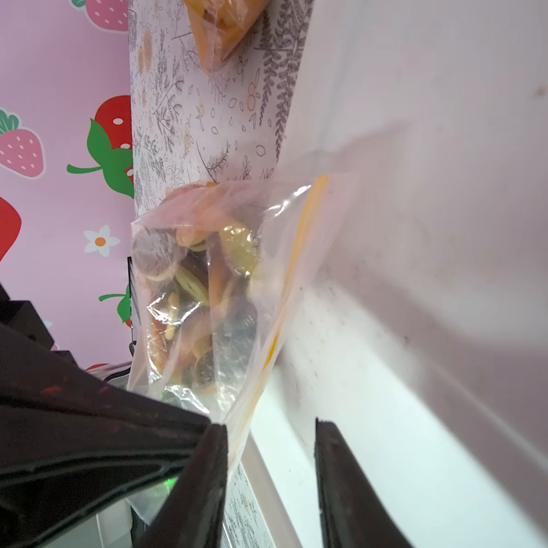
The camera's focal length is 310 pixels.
The gripper is lined up with the ziploc bag seen at column 221, row 19 once it moves 24 mm to the left and 122 mm up.
Moving straight along its axis, the tool tip reaches the level of the ziploc bag seen at column 221, row 19 after 118 mm.
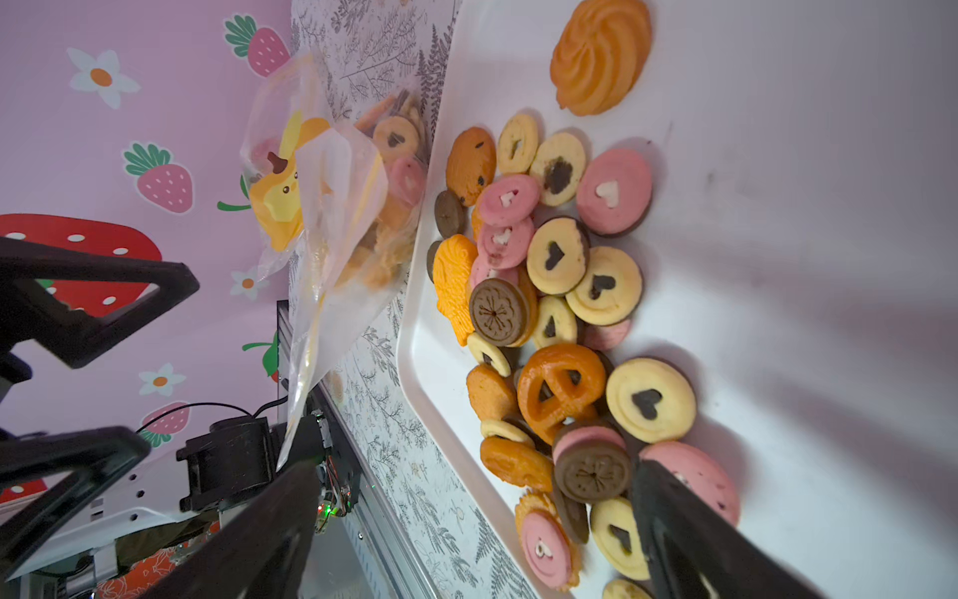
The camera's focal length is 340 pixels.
The gripper is lined up with the white tray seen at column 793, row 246 once it moves 96 mm to the right and 54 mm up.
Moving straight along its axis, the tool tip reaches the level of the white tray after 35 mm.
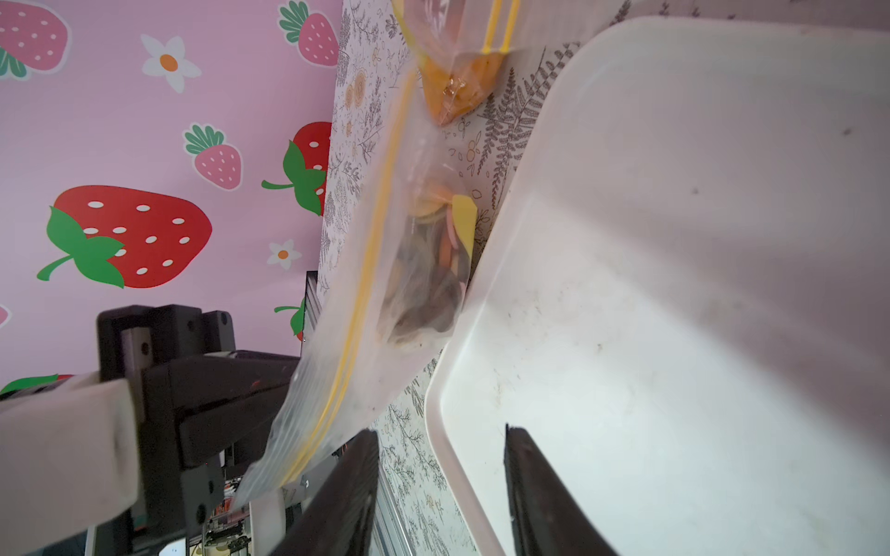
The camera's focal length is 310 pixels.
The gripper is lined up with the white plastic tray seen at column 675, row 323 once it moves 89 mm to the right and 19 mm up.
Moving straight along its axis, the tool tip reaches the level of the white plastic tray after 36 mm.
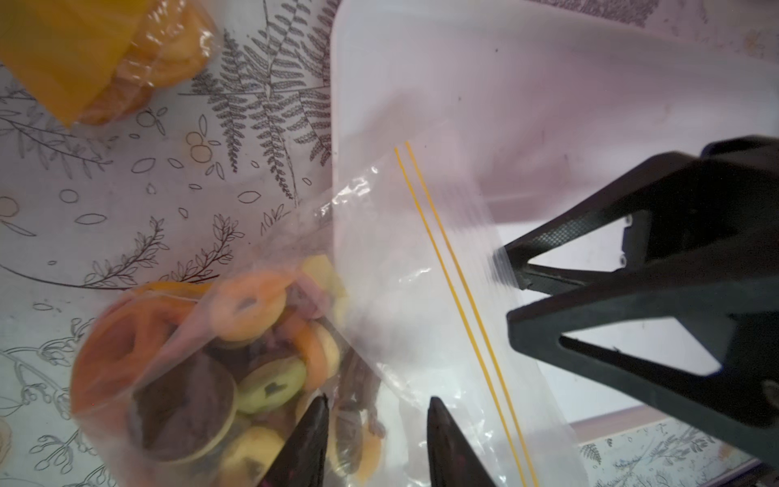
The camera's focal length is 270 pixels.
The gripper is lined up with the ziploc bag seen at column 90, row 54 once it moves 99 mm to the left and 103 mm up.
Moving straight along its axis, the tool tip reaches the level of the ziploc bag seen at column 90, row 54 after 49 mm.
